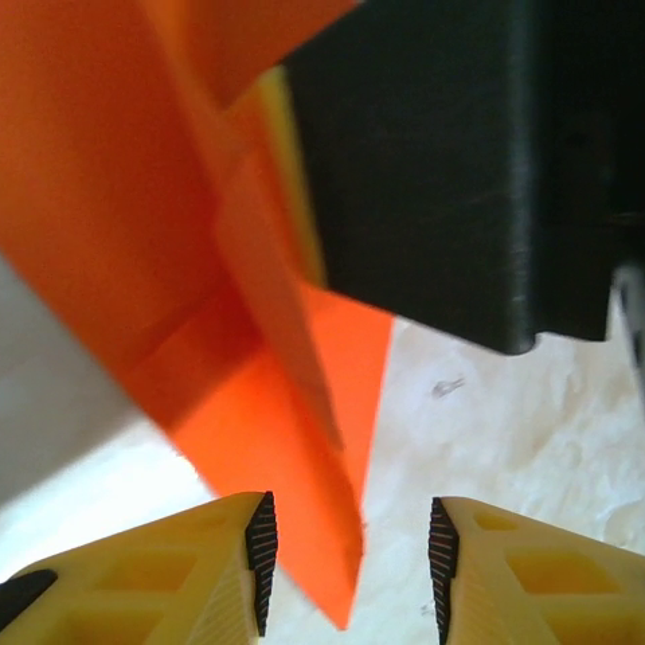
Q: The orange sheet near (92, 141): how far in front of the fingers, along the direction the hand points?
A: Approx. 3.5 centimeters.
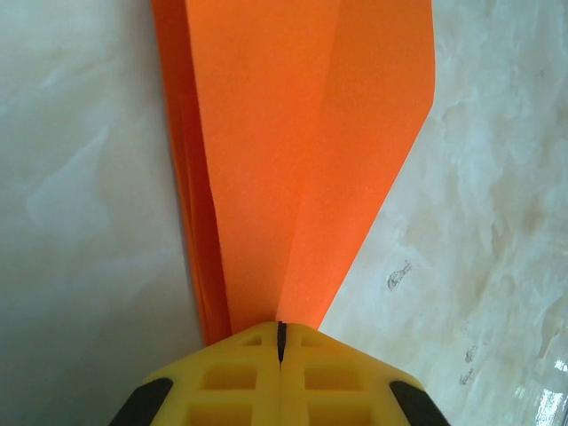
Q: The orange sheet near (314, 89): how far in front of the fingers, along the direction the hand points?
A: Approx. 3.1 centimeters.
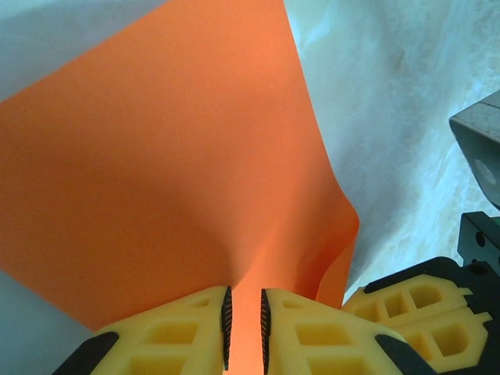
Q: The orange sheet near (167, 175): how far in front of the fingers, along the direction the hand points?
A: Approx. 0.5 centimeters.
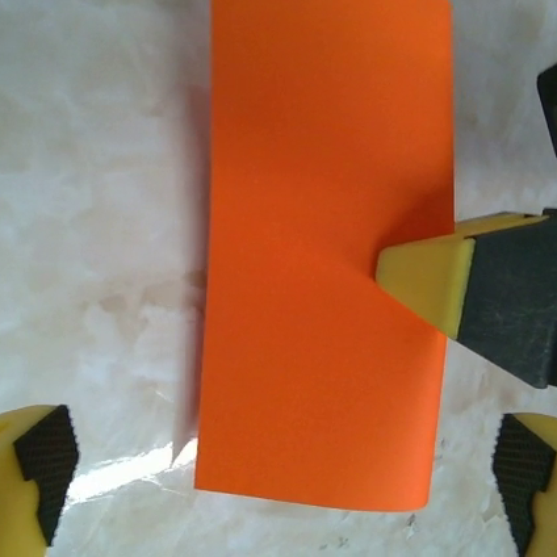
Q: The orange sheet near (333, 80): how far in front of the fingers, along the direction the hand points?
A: Approx. 13.1 centimeters.
